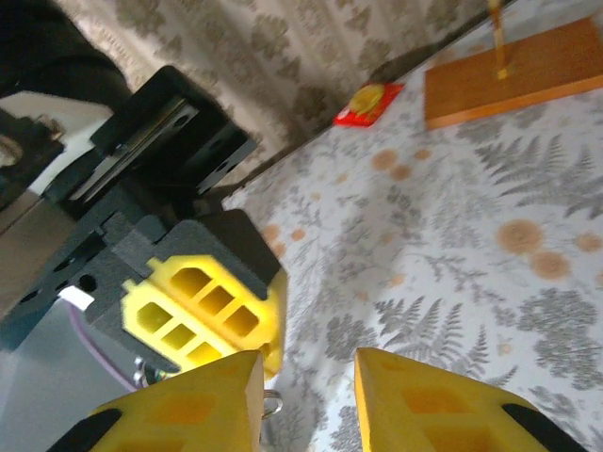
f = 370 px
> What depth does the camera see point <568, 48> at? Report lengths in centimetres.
Looks like 45.6cm.
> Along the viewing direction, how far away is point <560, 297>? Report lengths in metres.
The camera is 0.323m from point <560, 297>.
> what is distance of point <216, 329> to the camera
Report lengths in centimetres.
Looks like 12.7cm.
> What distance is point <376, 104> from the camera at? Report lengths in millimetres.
Somewhere near 588mm.
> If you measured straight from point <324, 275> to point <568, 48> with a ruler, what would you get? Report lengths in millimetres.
roughly 418mm
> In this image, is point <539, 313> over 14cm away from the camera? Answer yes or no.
yes
